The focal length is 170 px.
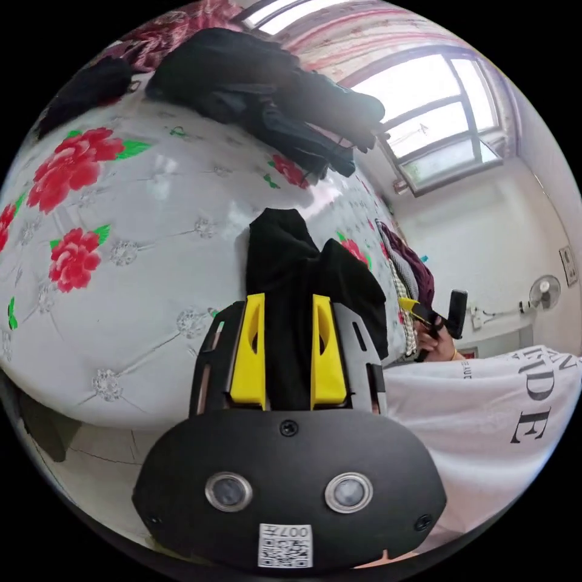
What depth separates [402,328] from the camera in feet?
2.558

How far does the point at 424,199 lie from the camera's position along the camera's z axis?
163.4 centimetres

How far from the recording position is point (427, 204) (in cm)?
161.9

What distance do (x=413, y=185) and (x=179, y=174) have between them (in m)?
2.426

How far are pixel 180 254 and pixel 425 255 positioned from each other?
245.3 cm

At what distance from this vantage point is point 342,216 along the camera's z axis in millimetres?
599

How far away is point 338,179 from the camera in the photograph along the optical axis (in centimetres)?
74.8

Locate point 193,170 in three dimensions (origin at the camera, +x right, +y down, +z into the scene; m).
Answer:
(-0.174, -0.218, 0.219)

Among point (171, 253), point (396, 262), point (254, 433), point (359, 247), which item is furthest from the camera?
point (396, 262)

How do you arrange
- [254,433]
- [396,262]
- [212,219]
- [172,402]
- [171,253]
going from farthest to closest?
1. [396,262]
2. [212,219]
3. [171,253]
4. [172,402]
5. [254,433]

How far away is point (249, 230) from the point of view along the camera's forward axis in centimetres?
27.6

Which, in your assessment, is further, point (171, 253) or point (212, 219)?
point (212, 219)

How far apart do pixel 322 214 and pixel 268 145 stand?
28.1 cm

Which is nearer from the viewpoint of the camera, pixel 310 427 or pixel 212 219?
pixel 310 427

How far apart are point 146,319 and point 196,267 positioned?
0.297ft

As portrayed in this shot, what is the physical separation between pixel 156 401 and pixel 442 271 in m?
2.501

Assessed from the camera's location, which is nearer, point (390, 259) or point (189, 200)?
point (189, 200)

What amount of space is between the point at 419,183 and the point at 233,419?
8.566ft

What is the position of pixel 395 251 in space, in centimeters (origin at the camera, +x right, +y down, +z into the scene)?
(70.7, -29.8, 102.6)

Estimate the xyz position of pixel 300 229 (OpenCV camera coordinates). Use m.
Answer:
(0.014, -0.119, 0.294)

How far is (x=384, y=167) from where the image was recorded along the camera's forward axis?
1560 mm

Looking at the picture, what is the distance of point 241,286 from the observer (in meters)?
0.238

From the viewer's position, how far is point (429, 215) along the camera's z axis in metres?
1.640
